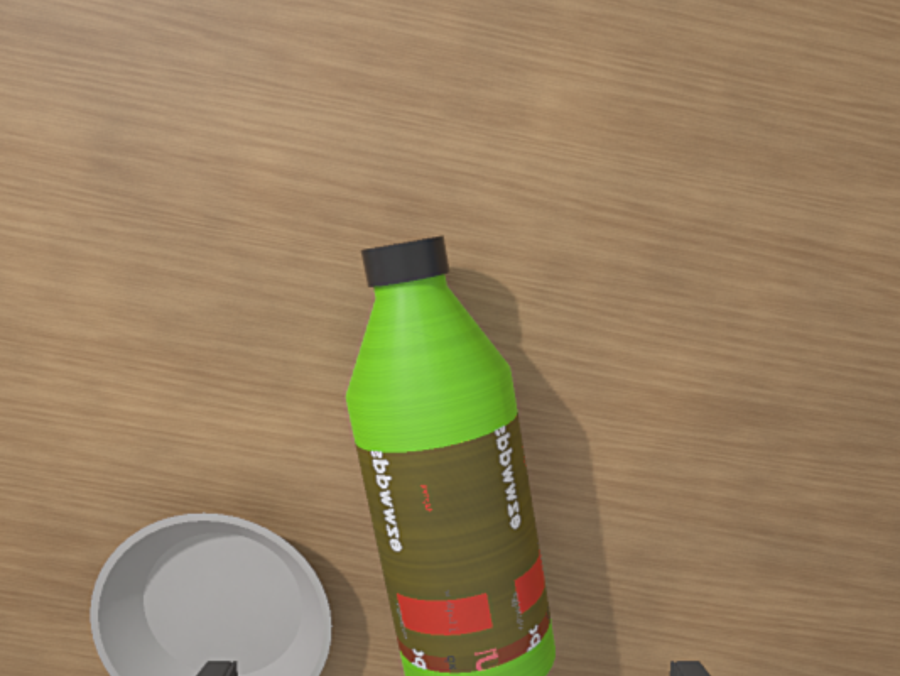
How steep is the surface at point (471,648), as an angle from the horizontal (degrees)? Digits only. 0
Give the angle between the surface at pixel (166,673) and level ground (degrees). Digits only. 51
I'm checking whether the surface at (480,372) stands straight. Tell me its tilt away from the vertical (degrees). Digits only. 39
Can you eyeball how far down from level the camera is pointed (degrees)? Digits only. 81
